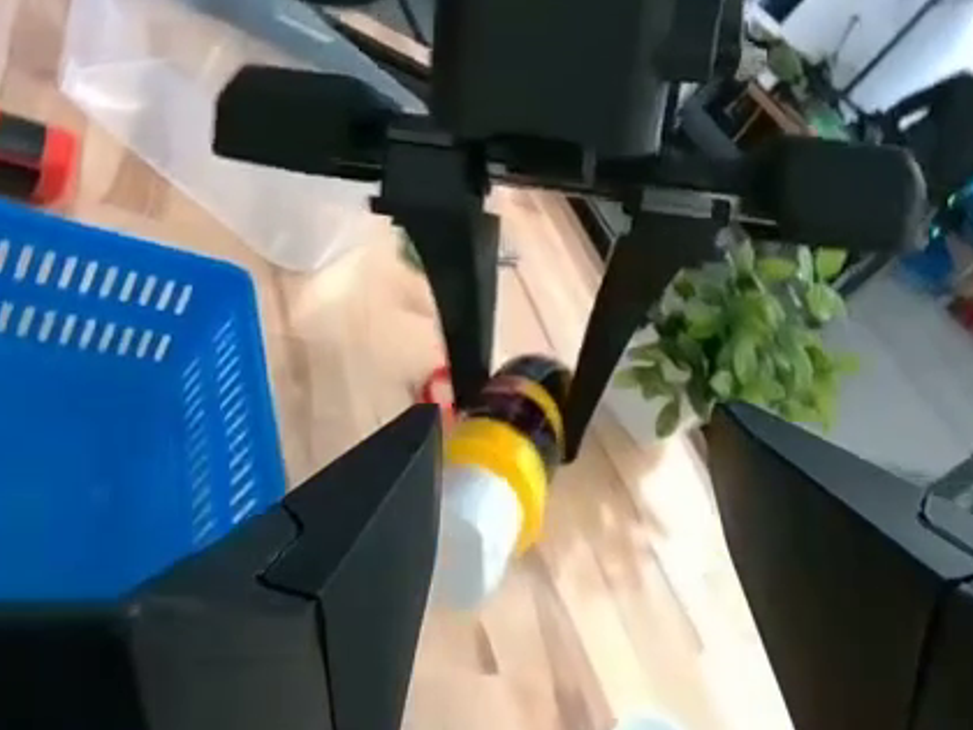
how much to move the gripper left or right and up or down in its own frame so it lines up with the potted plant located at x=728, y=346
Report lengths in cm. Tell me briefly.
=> Move 11.4cm to the right and 12.3cm down.
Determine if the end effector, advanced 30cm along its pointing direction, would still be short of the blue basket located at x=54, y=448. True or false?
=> False
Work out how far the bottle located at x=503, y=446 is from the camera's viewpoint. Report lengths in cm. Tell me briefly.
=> 17.9cm.
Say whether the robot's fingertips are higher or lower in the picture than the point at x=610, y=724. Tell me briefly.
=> In the picture, the robot's fingertips appear higher than the point at x=610, y=724.
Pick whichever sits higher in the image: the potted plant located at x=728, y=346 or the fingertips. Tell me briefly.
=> The potted plant located at x=728, y=346 is higher in the image.
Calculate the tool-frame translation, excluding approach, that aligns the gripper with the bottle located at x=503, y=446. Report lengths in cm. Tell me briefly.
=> The gripper should go 1.5cm to the left and 3.6cm down.
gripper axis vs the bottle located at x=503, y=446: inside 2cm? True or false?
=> False
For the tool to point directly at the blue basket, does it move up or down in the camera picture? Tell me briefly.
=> Down.
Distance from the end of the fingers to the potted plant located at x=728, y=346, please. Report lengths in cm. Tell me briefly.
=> Close to 36.6cm.
